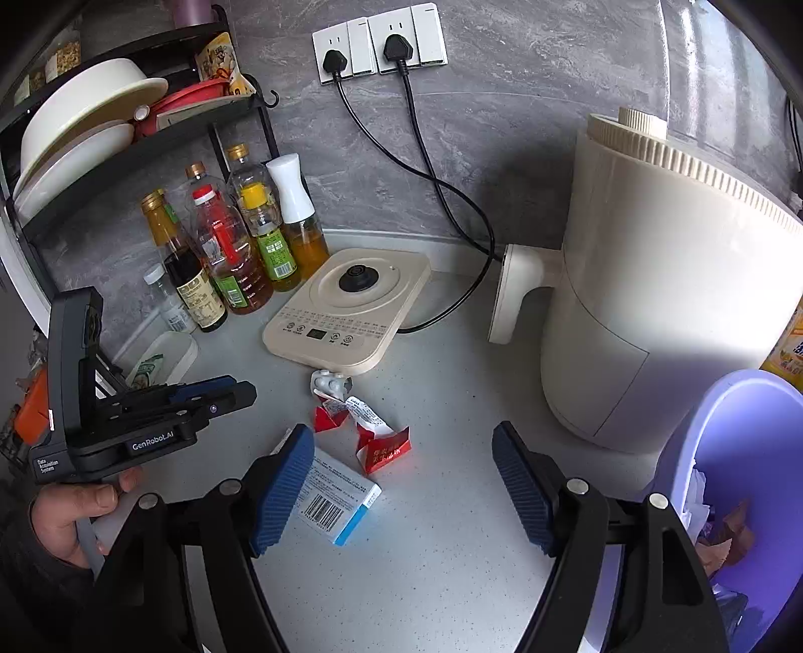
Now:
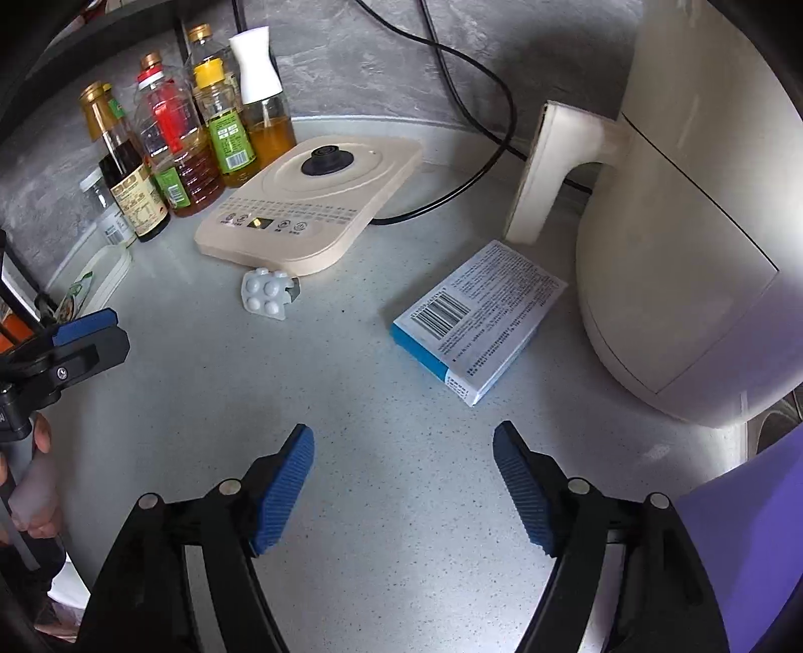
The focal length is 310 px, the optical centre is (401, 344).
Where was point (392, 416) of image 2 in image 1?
[419, 464]
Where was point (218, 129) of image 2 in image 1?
[266, 245]
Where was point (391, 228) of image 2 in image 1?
[412, 336]
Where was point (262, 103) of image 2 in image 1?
[300, 224]
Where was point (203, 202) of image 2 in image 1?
[256, 304]
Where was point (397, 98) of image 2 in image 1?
[407, 218]
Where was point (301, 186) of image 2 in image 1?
[341, 301]
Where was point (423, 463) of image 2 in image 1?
[440, 491]
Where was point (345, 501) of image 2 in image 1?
[392, 516]
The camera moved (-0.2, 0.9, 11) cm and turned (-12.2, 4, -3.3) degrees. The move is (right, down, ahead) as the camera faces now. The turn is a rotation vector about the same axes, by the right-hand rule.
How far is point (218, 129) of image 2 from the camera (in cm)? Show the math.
In image 1: (266, 245)
Lens distortion: too large to triangulate
Estimated depth ~ 25.6 cm
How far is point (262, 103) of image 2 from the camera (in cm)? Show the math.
In image 1: (300, 224)
Lens distortion: too large to triangulate
Estimated depth ~ 26.0 cm
